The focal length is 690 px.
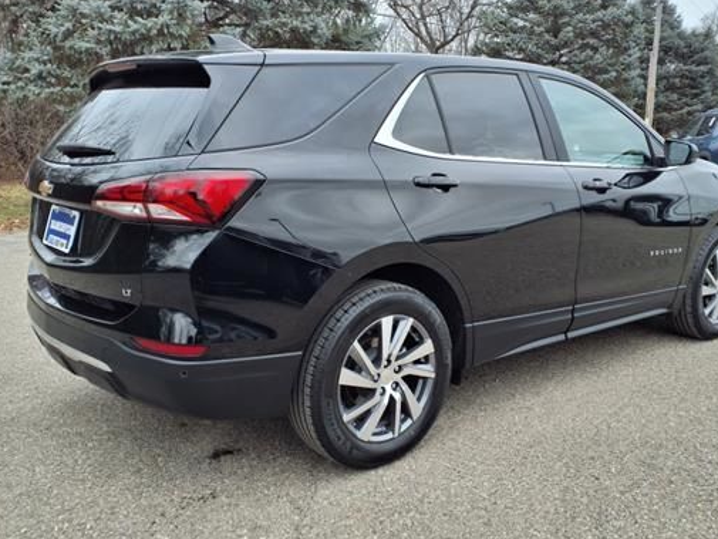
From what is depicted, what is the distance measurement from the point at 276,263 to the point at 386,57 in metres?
1.15

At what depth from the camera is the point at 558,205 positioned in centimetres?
339

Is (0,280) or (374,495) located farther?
(0,280)

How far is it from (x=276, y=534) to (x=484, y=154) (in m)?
1.86

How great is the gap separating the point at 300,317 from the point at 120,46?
8892 millimetres

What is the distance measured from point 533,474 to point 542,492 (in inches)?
5.6

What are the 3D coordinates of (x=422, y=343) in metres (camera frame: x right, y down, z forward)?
(0.28, 0.32, 2.96)

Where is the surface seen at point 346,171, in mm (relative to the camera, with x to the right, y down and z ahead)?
(-49, -386, 2691)

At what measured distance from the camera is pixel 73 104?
1111 cm

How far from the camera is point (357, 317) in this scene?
270 cm

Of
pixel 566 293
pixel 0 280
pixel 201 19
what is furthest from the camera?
pixel 201 19

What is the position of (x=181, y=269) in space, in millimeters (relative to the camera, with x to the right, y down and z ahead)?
(-608, -1, 2390)

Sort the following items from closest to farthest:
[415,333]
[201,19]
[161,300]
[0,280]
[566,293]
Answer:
1. [161,300]
2. [415,333]
3. [566,293]
4. [0,280]
5. [201,19]

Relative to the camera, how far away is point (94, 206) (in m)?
2.56

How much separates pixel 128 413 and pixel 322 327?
146cm

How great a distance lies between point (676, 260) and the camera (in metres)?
4.14

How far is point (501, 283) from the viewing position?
3225 mm

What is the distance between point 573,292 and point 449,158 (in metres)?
1.08

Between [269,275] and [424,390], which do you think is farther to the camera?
[424,390]

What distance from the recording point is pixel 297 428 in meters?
2.79

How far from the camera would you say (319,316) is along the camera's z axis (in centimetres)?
263

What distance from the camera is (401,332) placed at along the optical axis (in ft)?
9.39

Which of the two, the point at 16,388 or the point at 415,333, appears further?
the point at 16,388
